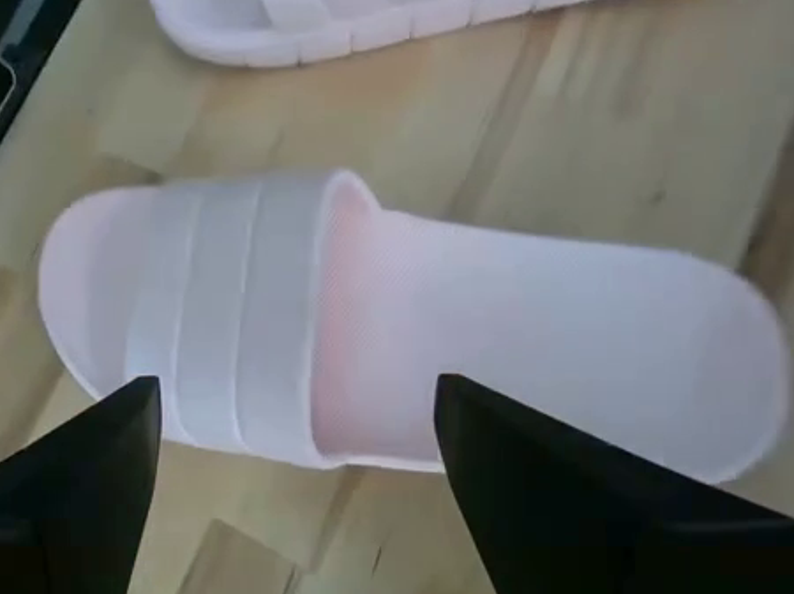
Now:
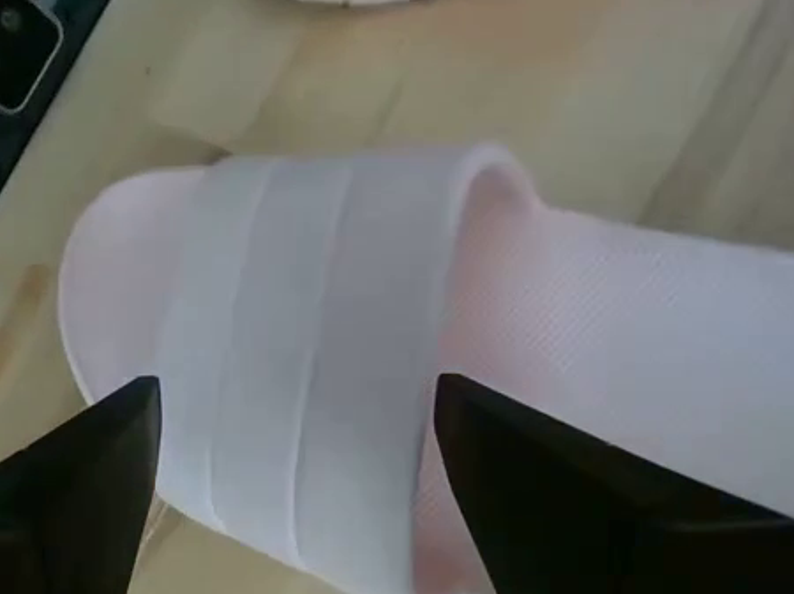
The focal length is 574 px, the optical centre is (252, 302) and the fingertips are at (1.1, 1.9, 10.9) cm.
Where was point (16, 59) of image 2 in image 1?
out of view
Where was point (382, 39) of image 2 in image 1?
[273, 93]
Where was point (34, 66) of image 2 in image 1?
out of view
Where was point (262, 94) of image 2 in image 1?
[184, 131]
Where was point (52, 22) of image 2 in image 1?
[8, 70]
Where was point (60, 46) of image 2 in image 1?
[13, 90]
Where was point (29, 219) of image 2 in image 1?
out of view
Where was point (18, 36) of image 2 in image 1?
out of view
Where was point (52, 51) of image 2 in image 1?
[6, 94]
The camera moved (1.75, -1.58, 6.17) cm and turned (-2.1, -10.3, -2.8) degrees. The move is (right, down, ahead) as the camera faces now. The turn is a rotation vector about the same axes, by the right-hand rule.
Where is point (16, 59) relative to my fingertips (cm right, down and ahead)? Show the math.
Same point in image 1: out of view, so can't triangulate
Estimated depth ~ 22.0 cm
Right of the camera = (x - centre x) * depth / focal length = (16 - 252) * 22.0 / 574 = -9.0 cm
Down from the camera = (y - centre y) * depth / focal length = (59 - 302) * 22.0 / 574 = -9.3 cm
Offset = (right, down, depth) - fingertips = (-9.0, -9.3, 22.0) - (1.1, 1.9, 10.9) = (-10.1, -11.2, 11.1) cm
Between the fingers? no
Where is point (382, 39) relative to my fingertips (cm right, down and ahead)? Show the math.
Same point in image 1: (273, 93)
Lens distortion: small
Corrected for the turn = (273, 93) rotated by (2.1, 10.3, 2.8) degrees = (390, 67)
Disparity in y = 67 - 39 = 28 px
Pixels from centre = 67 - 302 = -235 px
Depth = (focal length * move down - pixels from centre * move ahead) / disparity = (574 * (-1.58) - (-235) * 6.17) / 28 = (-906.92 - (-1449.95)) / 28 = 543.03 / 28 = 19.4 cm
Right of the camera = (x - centre x) * depth / focal length = (382 - 252) * 19.4 / 574 = 4.4 cm
Down from the camera = (y - centre y) * depth / focal length = (39 - 302) * 19.4 / 574 = -8.9 cm
Offset = (right, down, depth) - fingertips = (4.4, -8.9, 19.4) - (1.1, 1.9, 10.9) = (3.3, -10.8, 8.5) cm
Between the fingers? no
